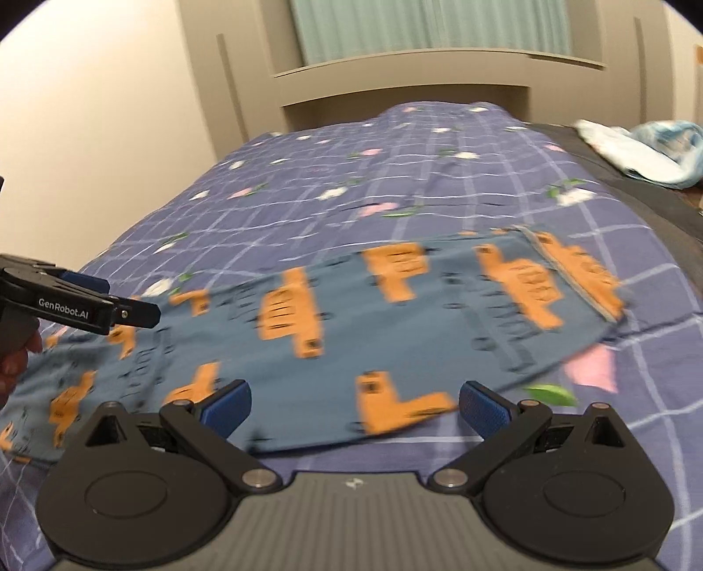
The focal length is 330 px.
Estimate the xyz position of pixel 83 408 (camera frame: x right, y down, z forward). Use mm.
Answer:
(-248, 93, 208)

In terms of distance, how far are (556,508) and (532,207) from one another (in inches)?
14.08

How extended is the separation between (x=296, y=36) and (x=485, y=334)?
2.357m

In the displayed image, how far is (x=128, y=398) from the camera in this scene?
0.701 feet

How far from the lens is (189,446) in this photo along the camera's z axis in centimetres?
6.3

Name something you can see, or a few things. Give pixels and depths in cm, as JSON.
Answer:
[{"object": "bed", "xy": [396, 185], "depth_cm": 42.8}, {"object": "pants", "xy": [374, 334], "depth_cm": 21.4}]

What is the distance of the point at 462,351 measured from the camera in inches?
7.56

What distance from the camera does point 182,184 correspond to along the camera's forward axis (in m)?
1.593

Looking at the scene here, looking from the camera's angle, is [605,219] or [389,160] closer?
[605,219]

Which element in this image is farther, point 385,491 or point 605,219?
point 605,219

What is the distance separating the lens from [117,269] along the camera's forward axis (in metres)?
0.446

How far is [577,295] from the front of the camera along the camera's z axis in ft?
0.649

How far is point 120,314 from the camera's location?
0.553ft

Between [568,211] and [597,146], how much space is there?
0.656 metres

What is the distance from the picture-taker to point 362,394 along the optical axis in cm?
17.9

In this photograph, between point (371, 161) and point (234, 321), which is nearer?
point (234, 321)

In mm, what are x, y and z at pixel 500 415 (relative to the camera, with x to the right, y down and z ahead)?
(45, 34, 91)

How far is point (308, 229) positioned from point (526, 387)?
315mm
